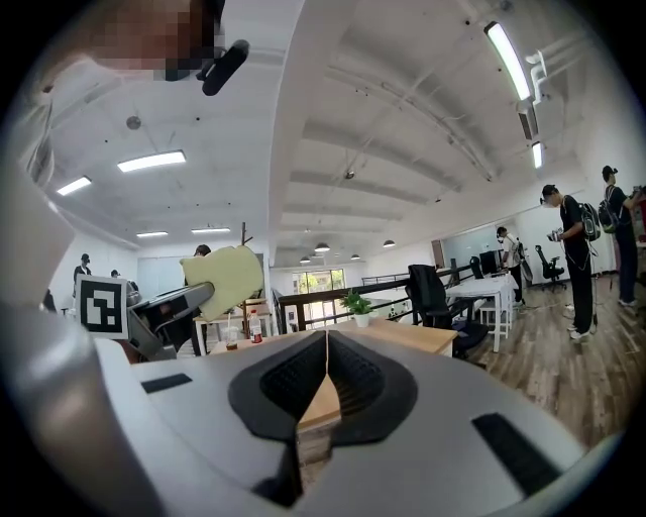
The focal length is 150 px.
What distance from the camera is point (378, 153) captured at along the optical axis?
107.29 inches

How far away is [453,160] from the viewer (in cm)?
278.6

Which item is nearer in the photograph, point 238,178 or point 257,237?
point 238,178

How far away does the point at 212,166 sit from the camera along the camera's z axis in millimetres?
2562

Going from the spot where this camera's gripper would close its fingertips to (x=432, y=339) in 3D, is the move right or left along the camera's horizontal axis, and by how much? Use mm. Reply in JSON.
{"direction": "right", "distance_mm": 535}

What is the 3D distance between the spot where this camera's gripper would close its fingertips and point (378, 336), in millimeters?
882

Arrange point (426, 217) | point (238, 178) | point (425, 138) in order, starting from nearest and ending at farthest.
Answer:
point (425, 138)
point (238, 178)
point (426, 217)

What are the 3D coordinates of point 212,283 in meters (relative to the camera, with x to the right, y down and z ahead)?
(-0.173, 0.040, 0.199)

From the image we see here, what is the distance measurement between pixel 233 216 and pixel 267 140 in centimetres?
341.5

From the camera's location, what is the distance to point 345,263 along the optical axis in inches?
282.11

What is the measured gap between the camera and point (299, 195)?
14.142 feet

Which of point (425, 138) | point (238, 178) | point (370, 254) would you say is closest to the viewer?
point (425, 138)

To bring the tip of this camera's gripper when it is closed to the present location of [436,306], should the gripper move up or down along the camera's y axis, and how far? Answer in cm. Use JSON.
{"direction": "down", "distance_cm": 46.0}

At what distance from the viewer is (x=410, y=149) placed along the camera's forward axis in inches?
105.64

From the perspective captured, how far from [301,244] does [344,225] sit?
207.3 cm

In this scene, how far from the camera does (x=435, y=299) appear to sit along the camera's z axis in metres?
1.373

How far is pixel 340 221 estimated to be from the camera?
6148 mm

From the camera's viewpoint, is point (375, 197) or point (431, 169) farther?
point (375, 197)

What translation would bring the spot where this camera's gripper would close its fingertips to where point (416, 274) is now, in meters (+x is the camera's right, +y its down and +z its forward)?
(1.001, 0.141, 1.439)

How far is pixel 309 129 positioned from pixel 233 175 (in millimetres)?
2064

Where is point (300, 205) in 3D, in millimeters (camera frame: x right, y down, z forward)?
(-865, -1692, 4870)

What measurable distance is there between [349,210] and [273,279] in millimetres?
4191

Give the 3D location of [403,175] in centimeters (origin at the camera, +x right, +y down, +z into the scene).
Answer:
(213.9, -227.3, 371.3)

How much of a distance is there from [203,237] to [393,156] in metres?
6.494

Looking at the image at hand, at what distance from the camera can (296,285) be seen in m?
6.521

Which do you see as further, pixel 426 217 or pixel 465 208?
pixel 426 217

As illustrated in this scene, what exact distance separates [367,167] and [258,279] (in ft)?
13.156
